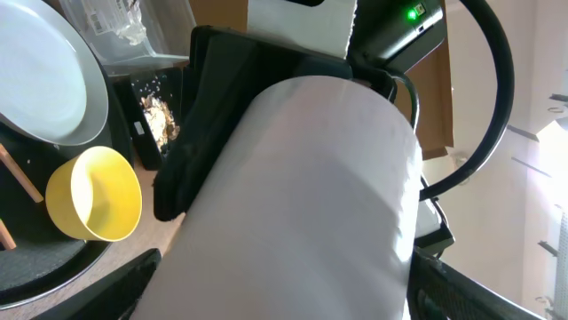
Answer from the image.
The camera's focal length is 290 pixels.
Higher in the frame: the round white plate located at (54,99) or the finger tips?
The round white plate located at (54,99).
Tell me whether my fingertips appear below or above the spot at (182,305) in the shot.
Above.
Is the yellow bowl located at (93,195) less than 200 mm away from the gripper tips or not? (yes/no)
No.
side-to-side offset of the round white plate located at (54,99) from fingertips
Left 293 mm.
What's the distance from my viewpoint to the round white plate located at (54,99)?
363 mm.
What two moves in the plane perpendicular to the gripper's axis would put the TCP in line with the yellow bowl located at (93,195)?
Left 258 mm, down 140 mm.
